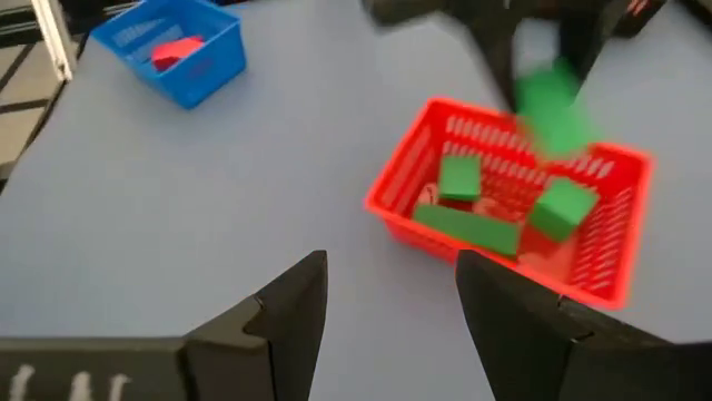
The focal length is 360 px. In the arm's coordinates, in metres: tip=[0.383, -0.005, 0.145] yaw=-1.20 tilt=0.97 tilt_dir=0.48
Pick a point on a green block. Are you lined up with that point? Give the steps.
Green block: at (487, 233)
Spot straight below the gripper: (409, 362)
Offset right in the picture: about 0.061 m
Offset up in the picture: about 0.080 m
Picture right, in the arm's axes = (cos(yaw), sin(yaw)) = (cos(-1.20), sin(-1.20)) = (0.362, -0.932)
Picture up, in the arm's axes = (-sin(yaw), cos(yaw)) = (0.932, 0.362)
Move = offset right * picture right + offset up * picture up = 0.061 * (0.362, -0.932) + 0.080 * (0.932, 0.362) = (0.097, -0.028) m
Target = tip + move = (0.383, -0.005) + (0.097, -0.028) = (0.480, -0.033) m
Length of the move = sqrt(0.097^2 + (-0.028)^2) = 0.101 m
Lined up (within 0.02 m)? 0.101 >= 0.02, so no
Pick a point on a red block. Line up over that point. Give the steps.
Red block: at (174, 50)
Spot straight below the gripper: (409, 362)
Offset right in the picture: about -0.248 m
Offset up in the picture: about 0.340 m
Picture right, in the arm's axes = (cos(yaw), sin(yaw)) = (cos(-1.20), sin(-1.20)) = (0.362, -0.932)
Picture up, in the arm's axes = (-sin(yaw), cos(yaw)) = (0.932, 0.362)
Move = offset right * picture right + offset up * picture up = -0.248 * (0.362, -0.932) + 0.340 * (0.932, 0.362) = (0.227, 0.354) m
Target = tip + move = (0.383, -0.005) + (0.227, 0.354) = (0.610, 0.349) m
Length of the move = sqrt(0.227^2 + 0.354^2) = 0.421 m
Lined up before moving (within 0.02 m)? 0.421 >= 0.02, so no
